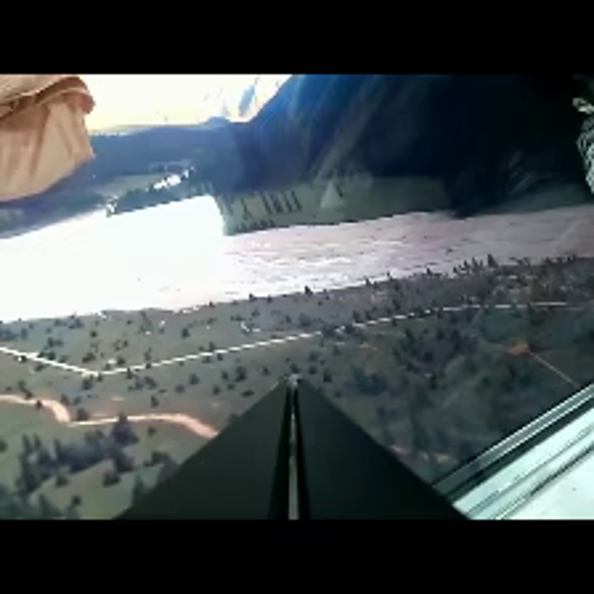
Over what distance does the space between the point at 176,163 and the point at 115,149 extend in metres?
0.06

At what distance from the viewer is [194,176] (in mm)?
651

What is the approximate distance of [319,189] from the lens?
2.420ft

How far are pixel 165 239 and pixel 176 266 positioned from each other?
2.8cm

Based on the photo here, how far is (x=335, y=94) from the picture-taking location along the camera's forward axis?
2.441 ft

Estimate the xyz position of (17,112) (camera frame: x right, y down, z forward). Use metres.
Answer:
(-0.216, -0.162, 0.530)

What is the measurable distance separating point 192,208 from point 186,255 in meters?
0.05

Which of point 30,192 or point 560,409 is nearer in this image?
point 30,192

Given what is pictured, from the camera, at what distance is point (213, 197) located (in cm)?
66.0

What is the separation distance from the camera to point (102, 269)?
1.927 feet

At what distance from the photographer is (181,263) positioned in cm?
62.5

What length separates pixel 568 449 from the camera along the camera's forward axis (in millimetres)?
739

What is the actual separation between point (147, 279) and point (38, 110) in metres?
0.17

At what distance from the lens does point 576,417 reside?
0.76 metres

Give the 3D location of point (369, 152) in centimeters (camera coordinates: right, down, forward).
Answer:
(11.2, -18.8, 77.2)

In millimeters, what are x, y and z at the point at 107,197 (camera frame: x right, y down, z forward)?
(-162, -105, 606)

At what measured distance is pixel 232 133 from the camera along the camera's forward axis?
68.3cm

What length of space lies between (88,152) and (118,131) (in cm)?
5.1

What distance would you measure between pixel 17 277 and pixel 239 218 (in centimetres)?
23.1
